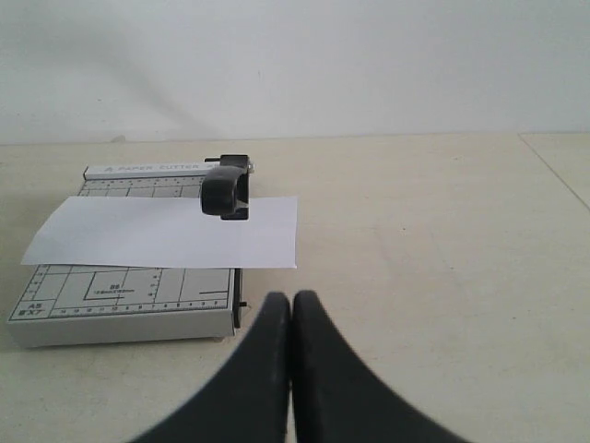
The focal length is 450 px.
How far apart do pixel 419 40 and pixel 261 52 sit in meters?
0.21

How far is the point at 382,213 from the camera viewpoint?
527 mm

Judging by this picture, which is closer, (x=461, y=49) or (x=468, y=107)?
(x=461, y=49)

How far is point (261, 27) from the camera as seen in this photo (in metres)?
0.58

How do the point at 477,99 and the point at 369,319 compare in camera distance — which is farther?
the point at 477,99

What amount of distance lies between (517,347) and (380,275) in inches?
5.11

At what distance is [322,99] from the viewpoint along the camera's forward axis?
641mm

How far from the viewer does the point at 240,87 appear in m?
0.63

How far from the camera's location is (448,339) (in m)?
0.39

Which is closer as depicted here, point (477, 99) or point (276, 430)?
point (276, 430)

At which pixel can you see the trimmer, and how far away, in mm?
(120, 295), 382 mm

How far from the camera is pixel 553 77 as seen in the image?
2.054 ft

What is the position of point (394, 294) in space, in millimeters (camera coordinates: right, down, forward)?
(94, 86, 425)

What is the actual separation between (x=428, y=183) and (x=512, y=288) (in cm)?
18.4

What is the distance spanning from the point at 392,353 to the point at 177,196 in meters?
0.28

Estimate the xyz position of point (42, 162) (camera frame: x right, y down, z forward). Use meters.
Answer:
(-0.347, -0.055, 0.635)

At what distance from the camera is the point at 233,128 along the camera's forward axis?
0.67 metres

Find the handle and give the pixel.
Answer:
(225, 196)

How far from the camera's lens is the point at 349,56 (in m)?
0.60
